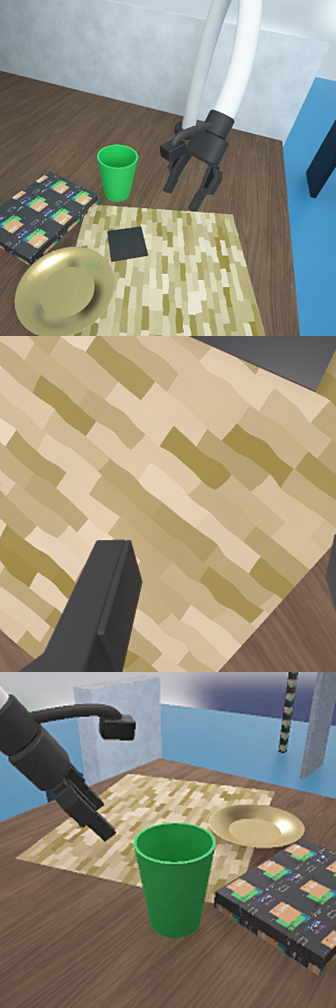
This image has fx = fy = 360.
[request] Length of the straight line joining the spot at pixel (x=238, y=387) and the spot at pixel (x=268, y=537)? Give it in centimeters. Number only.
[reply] 7.6
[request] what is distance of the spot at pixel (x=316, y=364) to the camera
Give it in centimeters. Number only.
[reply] 16.5
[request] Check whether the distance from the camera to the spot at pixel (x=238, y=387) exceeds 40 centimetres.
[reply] Nope
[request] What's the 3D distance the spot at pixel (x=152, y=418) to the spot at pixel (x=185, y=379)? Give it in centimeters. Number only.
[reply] 2.6
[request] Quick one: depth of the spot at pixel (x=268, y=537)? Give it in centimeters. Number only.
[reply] 17.9
